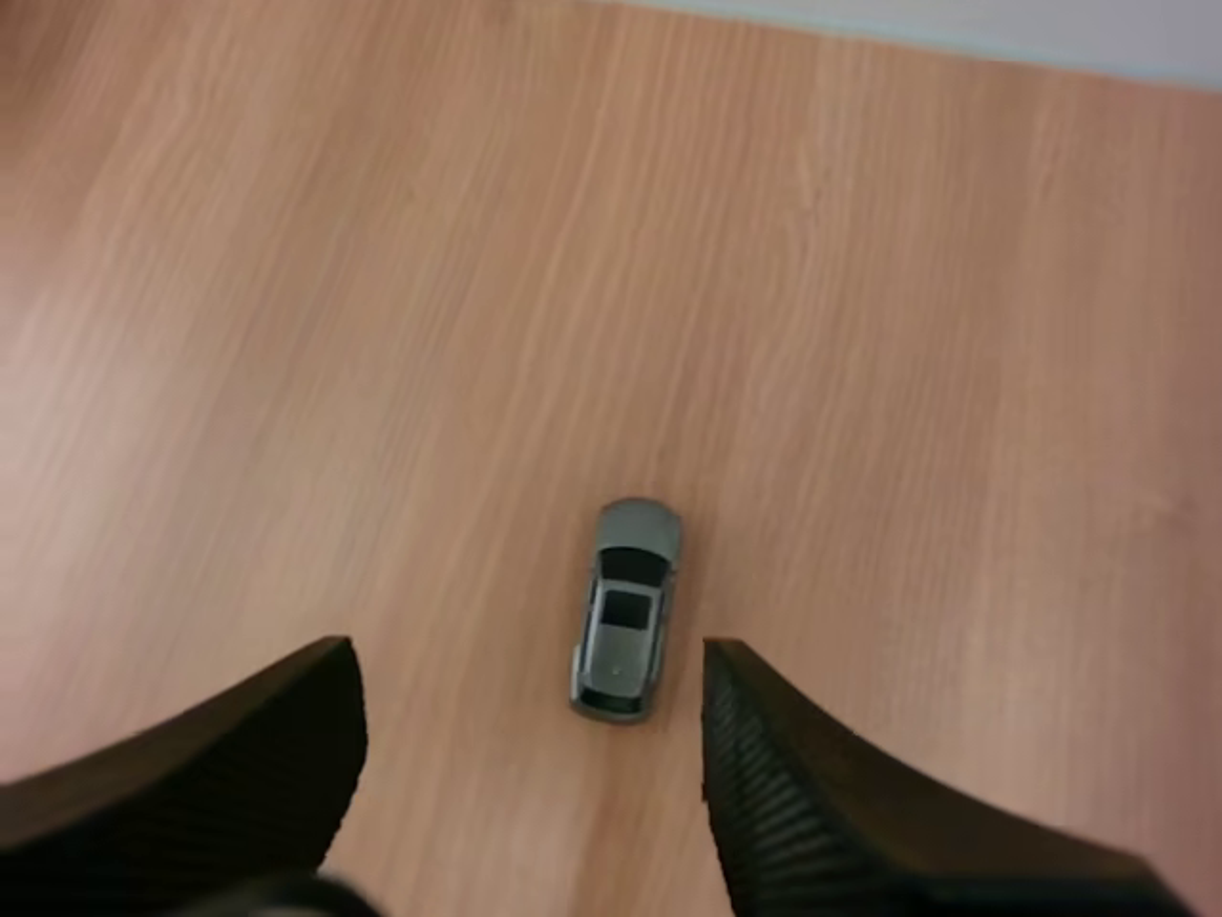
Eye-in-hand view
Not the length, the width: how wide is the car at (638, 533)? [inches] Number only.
1.0
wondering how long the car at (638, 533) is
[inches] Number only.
2.6
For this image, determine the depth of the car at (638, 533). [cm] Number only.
22.7
